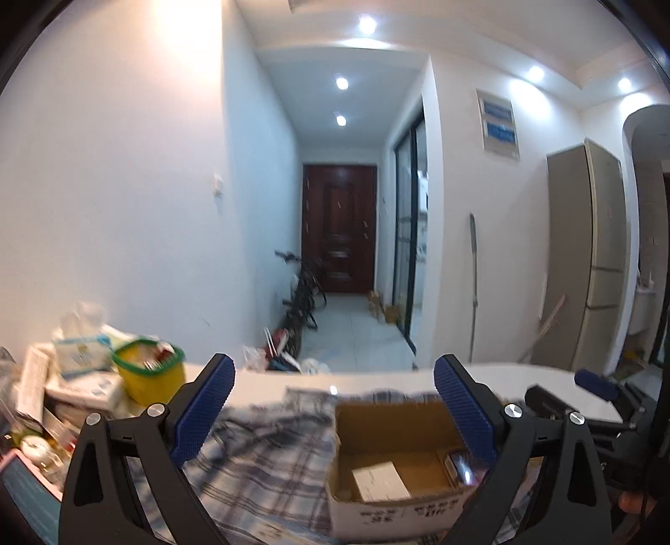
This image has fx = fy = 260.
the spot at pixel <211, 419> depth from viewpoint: 0.08 meters
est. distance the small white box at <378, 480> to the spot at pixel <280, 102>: 2.88 meters
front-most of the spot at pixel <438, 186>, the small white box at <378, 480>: the small white box at <378, 480>
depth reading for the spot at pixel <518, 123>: 1.24 meters
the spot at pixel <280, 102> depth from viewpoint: 2.14 meters
